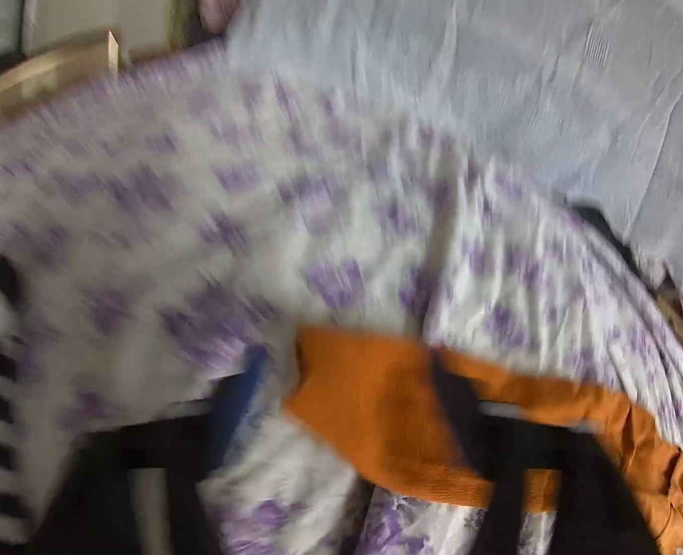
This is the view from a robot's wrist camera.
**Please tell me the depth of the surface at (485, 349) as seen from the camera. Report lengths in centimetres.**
19.7 cm

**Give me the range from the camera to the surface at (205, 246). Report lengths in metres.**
0.196 m

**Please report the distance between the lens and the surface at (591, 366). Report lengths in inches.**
8.3 in

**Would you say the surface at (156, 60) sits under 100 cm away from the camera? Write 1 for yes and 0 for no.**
1

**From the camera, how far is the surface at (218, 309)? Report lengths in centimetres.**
16.8 cm

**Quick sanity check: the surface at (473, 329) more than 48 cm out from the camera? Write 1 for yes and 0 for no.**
0

